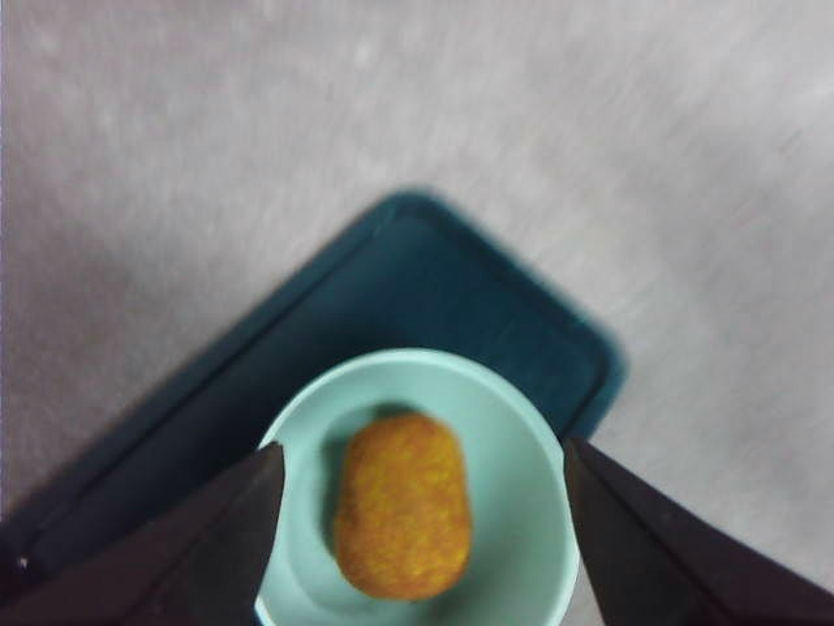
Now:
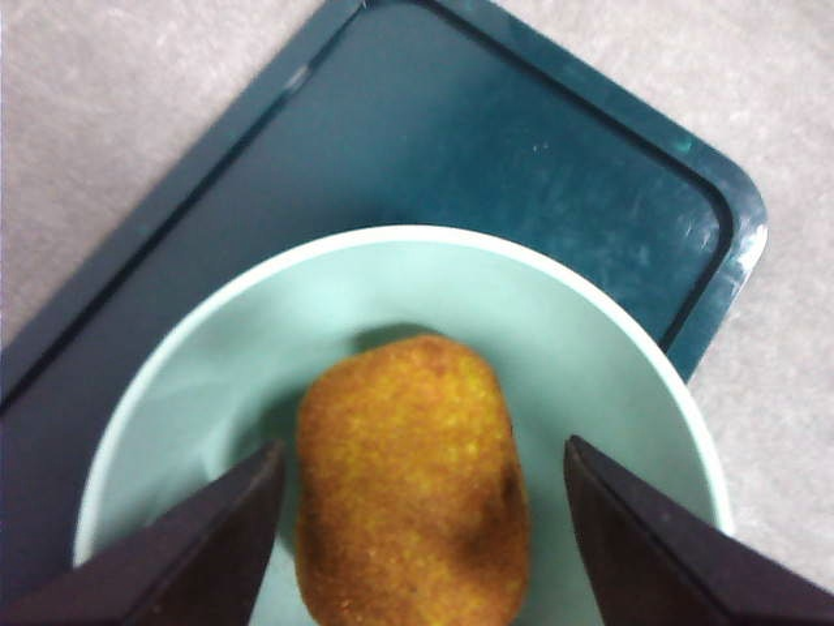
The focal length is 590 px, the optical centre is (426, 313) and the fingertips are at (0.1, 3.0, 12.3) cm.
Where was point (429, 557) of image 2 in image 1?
[418, 531]
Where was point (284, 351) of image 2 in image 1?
[337, 413]
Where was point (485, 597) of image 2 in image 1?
[446, 559]
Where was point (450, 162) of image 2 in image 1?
[439, 312]
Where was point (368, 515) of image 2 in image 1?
[385, 505]
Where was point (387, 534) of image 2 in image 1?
[396, 516]
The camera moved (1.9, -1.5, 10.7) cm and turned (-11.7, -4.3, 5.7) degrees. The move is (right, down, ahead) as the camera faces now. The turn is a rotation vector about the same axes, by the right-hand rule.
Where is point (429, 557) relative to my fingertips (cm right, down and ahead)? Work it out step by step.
Match in image 1: (418, 531)
Lens distortion: small
Without the rotation = (418, 531) rotated by (11.7, 4.3, -5.7) degrees = (477, 400)
Parallax in y = 400 − 557 = -157 px
Pixels from centre = 400 − 313 = 87 px
Depth = (focal length × move down − pixels from centre × move ahead) / parallax = (590 × (-1.5) − 87 × 10.7) / (-157) = (-885 − 930.9) / (-157) = -1815.9 / (-157) = 11.6 cm
Right of the camera = (x − centre x) × depth / focal length = (429 − 426) × 11.6 / 590 = 0.1 cm
Down from the camera = (y − centre y) × depth / focal length = (557 − 313) × 11.6 / 590 = 4.8 cm
Offset = (right, down, depth) − fingertips = (0.1, 4.8, 11.6) − (0.1, 3.0, 12.3) = (0.0, 1.8, -0.7) cm
Between the fingers? maybe
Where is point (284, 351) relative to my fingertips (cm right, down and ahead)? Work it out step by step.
Match in image 1: (337, 413)
Lens distortion: small
Without the rotation = (337, 413) rotated by (11.7, 4.3, -5.7) degrees = (387, 297)
Parallax in x = 387 − 284 = 103 px
Pixels from centre = 387 − 426 = -39 px
Depth = (focal length × move right − pixels from centre × move ahead) / parallax = (590 × 1.9 − (-39) × 10.7) / 103 = (1121 − (-417.3)) / 103 = 1538.3 / 103 = 14.9 cm
Right of the camera = (x − centre x) × depth / focal length = (284 − 426) × 14.9 / 590 = -3.6 cm
Down from the camera = (y − centre y) × depth / focal length = (351 − 313) × 14.9 / 590 = 1.0 cm
Offset = (right, down, depth) − fingertips = (-3.6, 1.0, 14.9) − (0.1, 3.0, 12.3) = (-3.7, -2.0, 2.6) cm
Between the fingers? no
